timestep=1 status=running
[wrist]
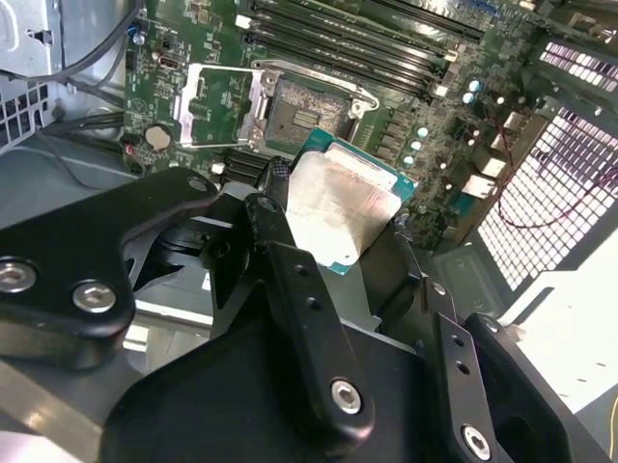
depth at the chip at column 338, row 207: 0.14 m.
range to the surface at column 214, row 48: 0.28 m.
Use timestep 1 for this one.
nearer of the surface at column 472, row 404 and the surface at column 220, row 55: The surface at column 472, row 404.
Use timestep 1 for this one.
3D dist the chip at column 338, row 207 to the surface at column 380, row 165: 0.02 m.
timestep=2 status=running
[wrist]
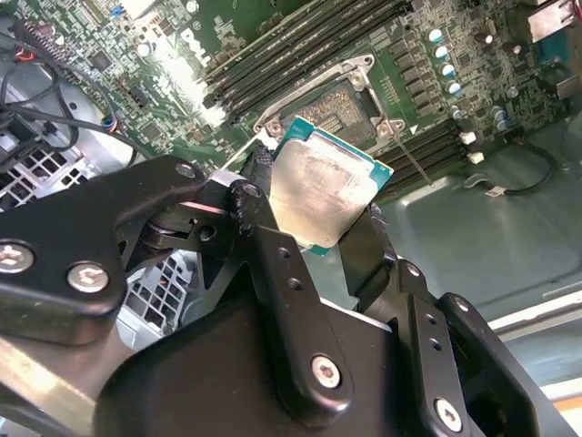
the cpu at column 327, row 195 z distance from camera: 0.14 m.
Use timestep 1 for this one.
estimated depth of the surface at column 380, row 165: 0.14 m.
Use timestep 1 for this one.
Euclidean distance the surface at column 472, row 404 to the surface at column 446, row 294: 0.05 m.
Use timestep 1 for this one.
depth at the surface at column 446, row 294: 0.12 m.
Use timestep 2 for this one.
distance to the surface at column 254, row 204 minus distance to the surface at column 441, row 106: -0.17 m.
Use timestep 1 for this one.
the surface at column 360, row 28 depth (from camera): 0.27 m.
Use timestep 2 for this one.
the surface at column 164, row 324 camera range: 0.32 m.
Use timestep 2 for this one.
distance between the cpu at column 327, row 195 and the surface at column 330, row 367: 0.09 m.
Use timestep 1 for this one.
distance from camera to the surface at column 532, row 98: 0.29 m.
